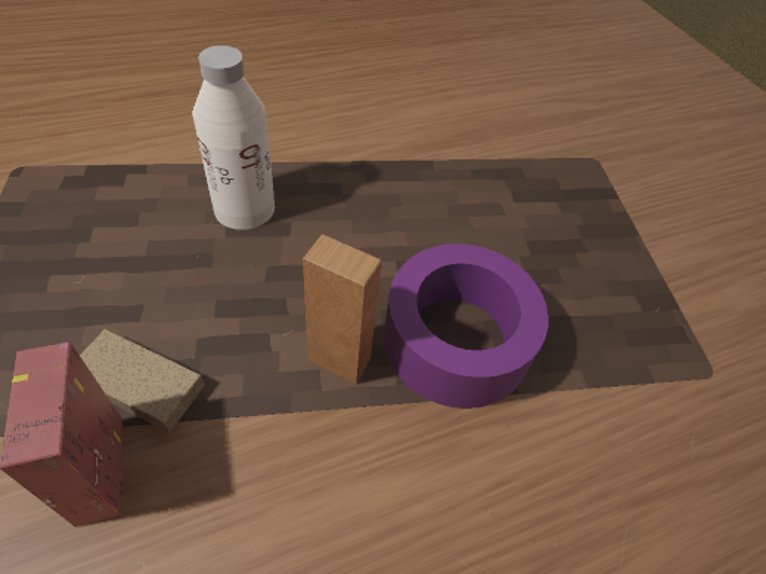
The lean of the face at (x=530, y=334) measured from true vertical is 90°.
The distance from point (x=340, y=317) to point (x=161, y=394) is 13 centimeters.
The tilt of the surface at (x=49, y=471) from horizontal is 90°.
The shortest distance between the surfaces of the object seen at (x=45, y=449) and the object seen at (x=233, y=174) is 18 centimeters.
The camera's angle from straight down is 37°.
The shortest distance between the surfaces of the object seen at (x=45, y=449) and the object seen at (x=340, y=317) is 13 centimeters.
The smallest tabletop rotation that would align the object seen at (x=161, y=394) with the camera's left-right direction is 24°.
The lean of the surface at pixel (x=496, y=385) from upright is 0°.
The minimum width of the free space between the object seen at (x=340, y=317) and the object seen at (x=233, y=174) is 13 centimeters.
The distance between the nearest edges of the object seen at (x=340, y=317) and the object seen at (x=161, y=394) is 7 centimeters.
